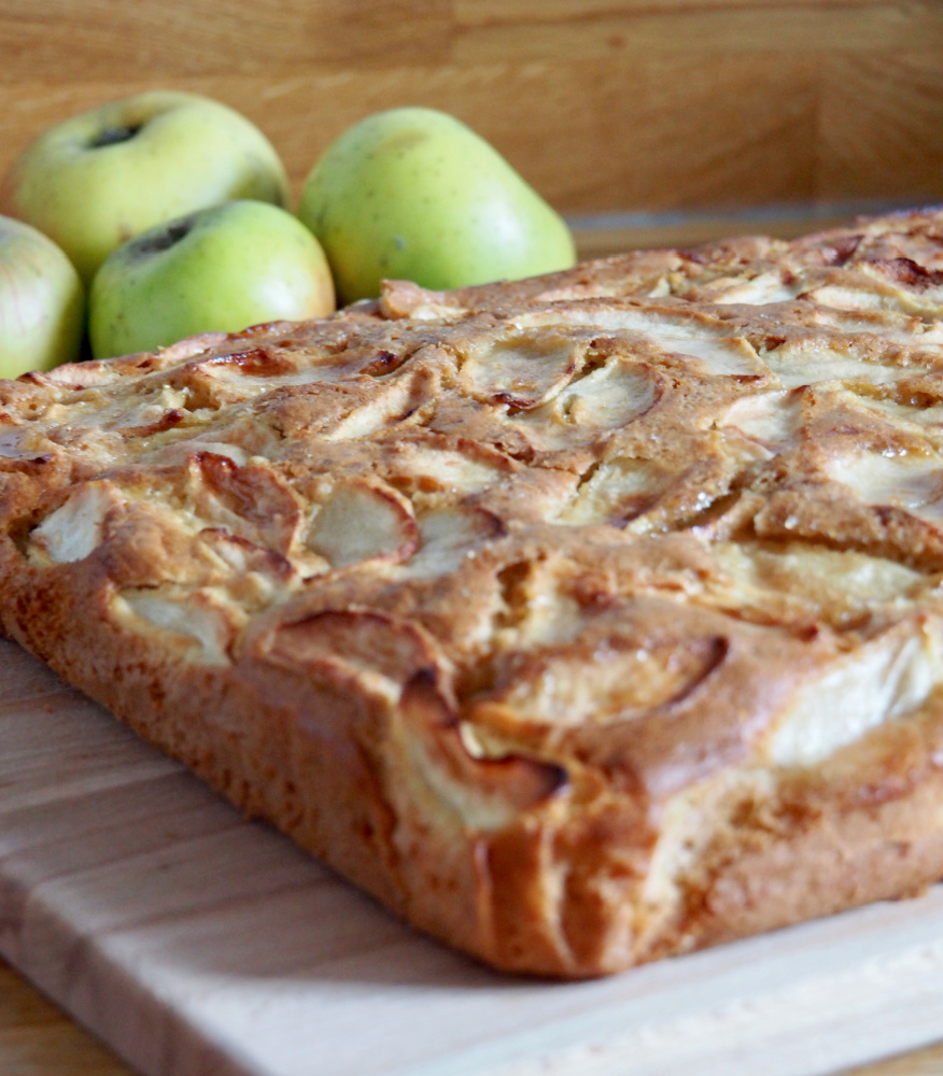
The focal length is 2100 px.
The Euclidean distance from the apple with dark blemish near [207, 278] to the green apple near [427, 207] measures 8.0 centimeters.
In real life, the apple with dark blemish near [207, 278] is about 6.6 centimeters long.
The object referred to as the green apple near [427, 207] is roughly 8.1 centimeters long.
